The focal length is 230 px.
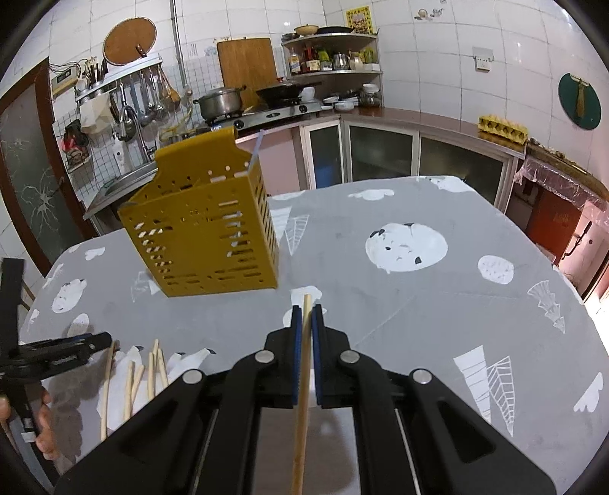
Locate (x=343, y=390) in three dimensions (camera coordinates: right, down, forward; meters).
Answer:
(0.013, 0.047, 0.067)

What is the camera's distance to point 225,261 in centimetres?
23.3

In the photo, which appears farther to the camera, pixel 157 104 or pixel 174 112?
pixel 174 112

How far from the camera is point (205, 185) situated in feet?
0.599

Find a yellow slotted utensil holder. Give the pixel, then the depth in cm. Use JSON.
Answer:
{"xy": [205, 225], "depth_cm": 20.6}

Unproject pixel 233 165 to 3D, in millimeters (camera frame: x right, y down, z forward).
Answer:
(-82, -96, 246)

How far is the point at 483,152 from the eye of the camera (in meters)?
0.751

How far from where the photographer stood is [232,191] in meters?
0.190

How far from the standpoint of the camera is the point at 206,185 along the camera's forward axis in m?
0.182

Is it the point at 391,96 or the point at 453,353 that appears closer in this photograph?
the point at 453,353

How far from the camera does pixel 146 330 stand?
0.222 metres

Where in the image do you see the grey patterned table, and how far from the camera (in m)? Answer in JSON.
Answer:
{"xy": [380, 304], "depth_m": 0.220}

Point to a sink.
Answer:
(126, 178)

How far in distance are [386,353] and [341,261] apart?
125 mm

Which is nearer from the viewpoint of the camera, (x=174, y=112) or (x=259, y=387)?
(x=259, y=387)

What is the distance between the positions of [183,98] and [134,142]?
1.388ft

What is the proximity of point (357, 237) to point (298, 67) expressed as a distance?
182.8cm

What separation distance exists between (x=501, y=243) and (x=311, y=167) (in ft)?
4.149

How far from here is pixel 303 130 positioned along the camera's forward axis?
122.6 cm

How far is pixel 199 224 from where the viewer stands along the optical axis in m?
0.204
